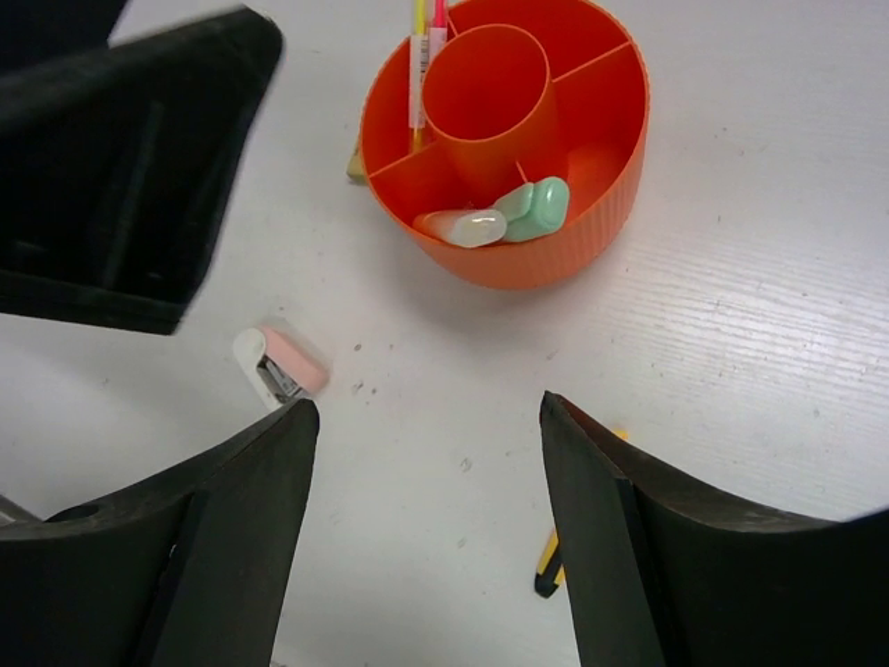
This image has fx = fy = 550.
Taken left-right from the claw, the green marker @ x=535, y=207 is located 4 centimetres right.
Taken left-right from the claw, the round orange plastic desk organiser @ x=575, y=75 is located 7 centimetres right.
